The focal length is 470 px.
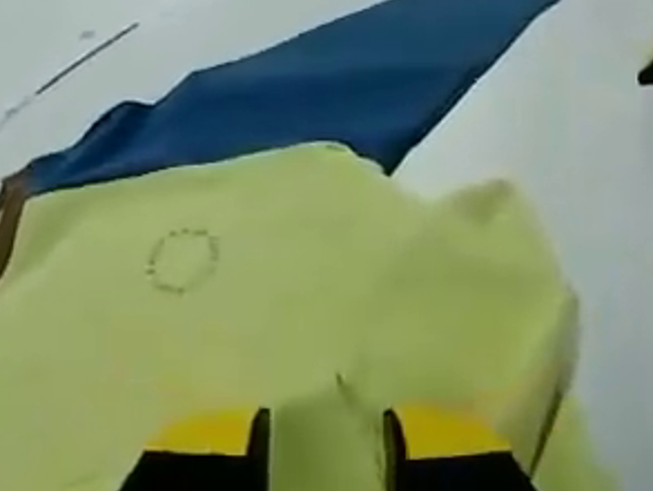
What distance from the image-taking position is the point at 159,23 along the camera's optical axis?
1.155ft

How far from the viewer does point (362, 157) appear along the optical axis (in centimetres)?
22.1

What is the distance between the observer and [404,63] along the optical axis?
271 millimetres

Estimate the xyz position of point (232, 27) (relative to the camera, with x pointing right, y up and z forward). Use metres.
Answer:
(-0.072, 0.165, 0.327)

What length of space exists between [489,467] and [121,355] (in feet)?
0.428

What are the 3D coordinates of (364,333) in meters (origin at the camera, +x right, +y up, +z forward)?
(0.012, -0.029, 0.152)

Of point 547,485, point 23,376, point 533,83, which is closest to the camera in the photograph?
point 547,485

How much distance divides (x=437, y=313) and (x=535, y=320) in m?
0.032

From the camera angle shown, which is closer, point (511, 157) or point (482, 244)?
point (482, 244)

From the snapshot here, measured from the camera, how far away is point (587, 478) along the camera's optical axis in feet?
0.389

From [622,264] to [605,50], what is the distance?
0.656 ft

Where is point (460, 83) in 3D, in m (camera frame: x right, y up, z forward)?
(0.078, 0.093, 0.253)

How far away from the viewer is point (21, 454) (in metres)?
0.132

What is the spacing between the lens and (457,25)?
0.299 meters

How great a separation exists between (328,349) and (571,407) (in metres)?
0.084

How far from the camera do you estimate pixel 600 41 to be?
0.940 ft

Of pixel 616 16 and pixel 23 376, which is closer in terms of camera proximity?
pixel 23 376

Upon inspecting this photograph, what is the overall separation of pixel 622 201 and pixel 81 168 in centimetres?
27.4

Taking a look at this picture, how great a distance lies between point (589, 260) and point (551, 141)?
0.076m

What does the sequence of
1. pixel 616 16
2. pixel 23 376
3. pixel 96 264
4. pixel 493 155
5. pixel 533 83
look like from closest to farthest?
pixel 23 376 → pixel 96 264 → pixel 493 155 → pixel 533 83 → pixel 616 16

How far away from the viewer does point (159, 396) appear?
14.7 cm

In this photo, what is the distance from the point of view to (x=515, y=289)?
14.5 centimetres

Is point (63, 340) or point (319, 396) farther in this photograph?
point (63, 340)
